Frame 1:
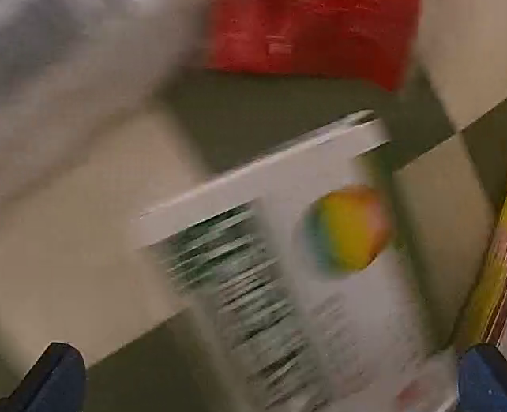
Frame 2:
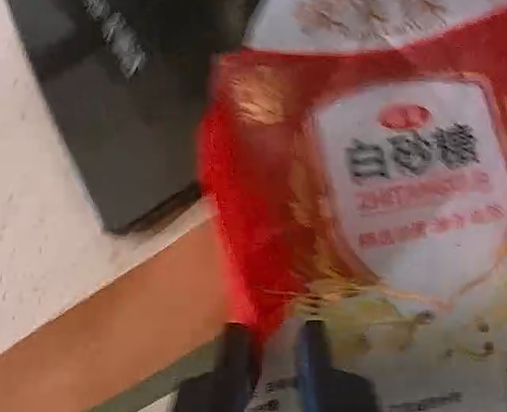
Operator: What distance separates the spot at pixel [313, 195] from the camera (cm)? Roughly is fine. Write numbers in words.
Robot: twelve centimetres
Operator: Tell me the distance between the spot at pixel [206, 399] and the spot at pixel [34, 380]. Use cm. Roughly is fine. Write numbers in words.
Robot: nine centimetres
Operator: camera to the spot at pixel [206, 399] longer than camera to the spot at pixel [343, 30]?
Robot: no
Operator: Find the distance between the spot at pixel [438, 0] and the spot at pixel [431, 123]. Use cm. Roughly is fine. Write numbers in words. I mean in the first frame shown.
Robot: four centimetres
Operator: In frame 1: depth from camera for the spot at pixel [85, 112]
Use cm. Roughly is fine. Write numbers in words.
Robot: twelve centimetres
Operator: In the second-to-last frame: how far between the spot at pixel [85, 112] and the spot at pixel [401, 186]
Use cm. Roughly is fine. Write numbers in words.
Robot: ten centimetres
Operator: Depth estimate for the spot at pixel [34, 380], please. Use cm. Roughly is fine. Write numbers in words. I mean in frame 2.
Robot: fourteen centimetres
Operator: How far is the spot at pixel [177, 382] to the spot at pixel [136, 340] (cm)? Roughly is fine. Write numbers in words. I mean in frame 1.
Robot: two centimetres
